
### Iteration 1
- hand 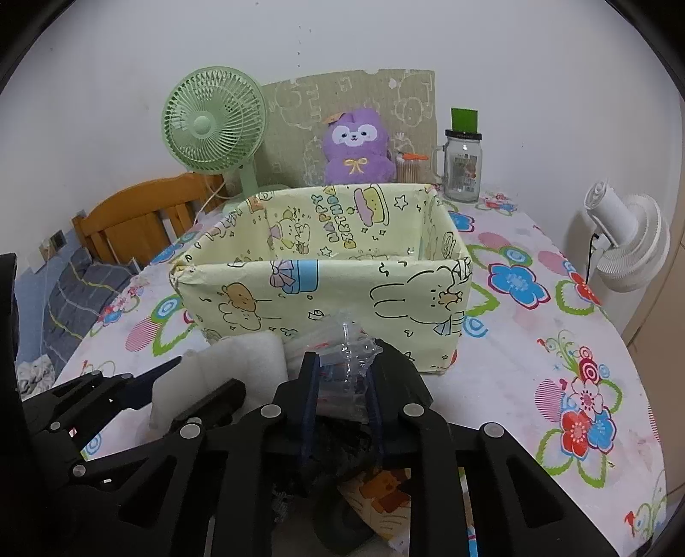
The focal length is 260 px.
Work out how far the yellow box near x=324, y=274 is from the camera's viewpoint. 13.7 cm.
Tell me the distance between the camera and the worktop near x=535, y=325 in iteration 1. 20.3 cm.

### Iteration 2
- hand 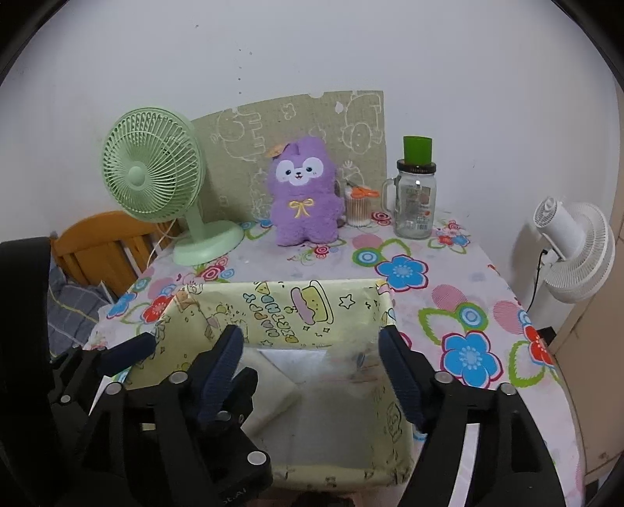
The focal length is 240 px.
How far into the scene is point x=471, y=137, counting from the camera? 40.4 cm.
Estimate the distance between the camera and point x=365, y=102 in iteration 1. 47.7 cm.
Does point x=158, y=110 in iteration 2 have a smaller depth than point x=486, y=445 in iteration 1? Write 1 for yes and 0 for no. 0
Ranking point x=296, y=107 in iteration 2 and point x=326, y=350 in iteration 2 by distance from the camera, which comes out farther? Point x=296, y=107 in iteration 2.
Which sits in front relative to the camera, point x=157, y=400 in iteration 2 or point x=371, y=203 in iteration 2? Point x=157, y=400 in iteration 2.
